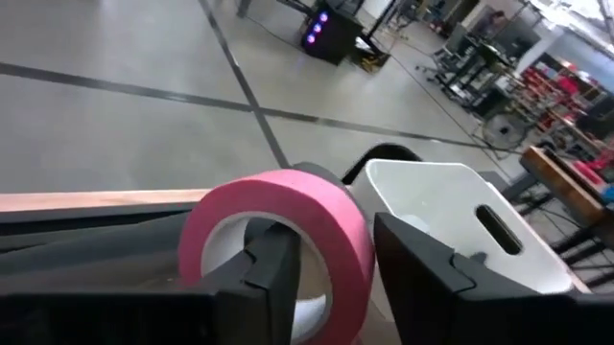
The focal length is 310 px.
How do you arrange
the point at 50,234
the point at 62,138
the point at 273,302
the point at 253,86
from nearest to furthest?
the point at 273,302
the point at 50,234
the point at 62,138
the point at 253,86

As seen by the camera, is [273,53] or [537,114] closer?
[273,53]

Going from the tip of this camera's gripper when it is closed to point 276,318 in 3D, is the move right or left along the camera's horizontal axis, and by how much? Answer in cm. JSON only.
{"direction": "left", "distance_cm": 1.7}

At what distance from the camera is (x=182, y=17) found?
238.5 cm

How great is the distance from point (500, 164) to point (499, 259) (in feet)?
14.098

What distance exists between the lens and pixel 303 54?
319.8 centimetres

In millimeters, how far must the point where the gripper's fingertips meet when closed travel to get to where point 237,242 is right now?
35

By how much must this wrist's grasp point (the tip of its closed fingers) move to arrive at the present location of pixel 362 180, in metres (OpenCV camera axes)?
(0.024, -0.016, 0.091)

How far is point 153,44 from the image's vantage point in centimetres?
193.5

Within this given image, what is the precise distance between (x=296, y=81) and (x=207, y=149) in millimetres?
1334

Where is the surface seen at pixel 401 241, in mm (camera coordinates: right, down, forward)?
(24, 17, 80)

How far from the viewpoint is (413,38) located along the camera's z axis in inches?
192.44

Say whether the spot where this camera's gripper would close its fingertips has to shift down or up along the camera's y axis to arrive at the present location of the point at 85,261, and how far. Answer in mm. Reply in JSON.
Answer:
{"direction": "down", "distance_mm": 23}

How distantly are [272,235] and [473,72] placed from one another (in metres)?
5.427

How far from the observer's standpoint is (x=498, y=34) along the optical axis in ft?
14.975

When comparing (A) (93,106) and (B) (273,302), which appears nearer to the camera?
(B) (273,302)

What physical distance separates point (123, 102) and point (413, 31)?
4713mm

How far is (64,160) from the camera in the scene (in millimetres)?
1118

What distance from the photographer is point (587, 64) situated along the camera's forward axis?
4.016 m

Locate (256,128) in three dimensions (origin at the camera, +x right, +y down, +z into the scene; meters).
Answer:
(-0.315, -0.280, 1.865)

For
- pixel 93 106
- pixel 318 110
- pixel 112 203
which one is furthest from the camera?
pixel 318 110

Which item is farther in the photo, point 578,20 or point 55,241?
point 578,20

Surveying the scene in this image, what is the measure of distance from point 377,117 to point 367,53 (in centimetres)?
134.6

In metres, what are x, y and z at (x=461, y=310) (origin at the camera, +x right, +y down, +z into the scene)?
(0.027, 0.024, 0.054)

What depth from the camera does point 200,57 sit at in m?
2.128

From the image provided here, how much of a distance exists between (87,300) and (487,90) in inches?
214.19

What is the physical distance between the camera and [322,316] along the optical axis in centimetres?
9.0
